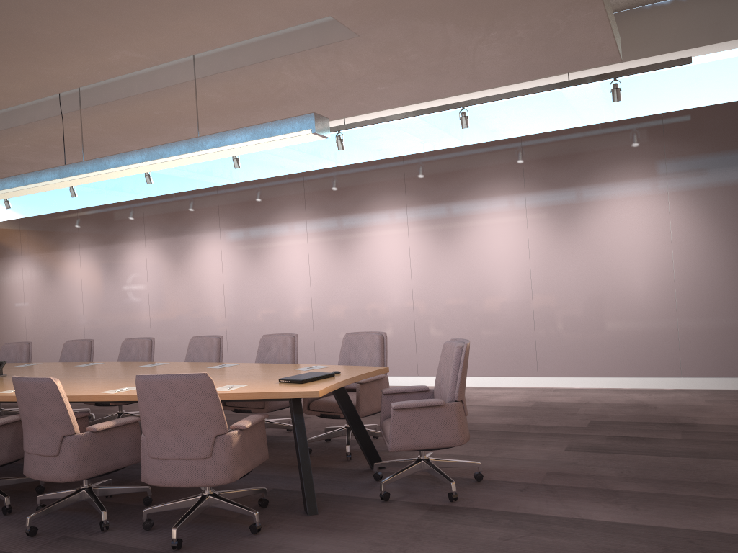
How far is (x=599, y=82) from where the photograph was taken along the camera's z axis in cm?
763

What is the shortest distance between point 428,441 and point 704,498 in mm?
1613

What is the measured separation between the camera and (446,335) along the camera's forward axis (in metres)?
8.19

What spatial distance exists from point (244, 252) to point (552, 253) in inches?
178

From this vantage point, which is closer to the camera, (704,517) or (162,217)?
(704,517)

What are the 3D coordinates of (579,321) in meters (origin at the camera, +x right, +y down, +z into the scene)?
(2.46, 0.53, 7.46)

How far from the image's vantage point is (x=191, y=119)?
6229mm

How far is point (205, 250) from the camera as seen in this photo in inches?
391

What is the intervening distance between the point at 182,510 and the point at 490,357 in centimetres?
473

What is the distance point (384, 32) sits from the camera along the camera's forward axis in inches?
174

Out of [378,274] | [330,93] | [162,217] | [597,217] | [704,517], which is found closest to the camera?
[704,517]

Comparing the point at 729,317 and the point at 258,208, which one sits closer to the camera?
the point at 729,317

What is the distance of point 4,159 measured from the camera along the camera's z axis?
7380 millimetres

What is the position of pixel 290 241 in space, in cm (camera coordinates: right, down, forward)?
(-114, -50, 923)

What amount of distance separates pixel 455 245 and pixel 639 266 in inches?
86.0

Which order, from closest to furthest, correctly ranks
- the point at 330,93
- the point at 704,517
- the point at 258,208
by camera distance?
the point at 704,517, the point at 330,93, the point at 258,208

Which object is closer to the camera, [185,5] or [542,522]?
[542,522]

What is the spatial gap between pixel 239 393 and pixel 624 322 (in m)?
4.96

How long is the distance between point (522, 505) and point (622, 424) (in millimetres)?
2235

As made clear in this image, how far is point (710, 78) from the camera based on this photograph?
7.11 m

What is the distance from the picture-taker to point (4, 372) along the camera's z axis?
6.22 metres

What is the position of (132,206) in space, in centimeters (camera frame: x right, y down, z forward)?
(-391, -116, 1059)

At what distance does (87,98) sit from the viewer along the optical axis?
565cm
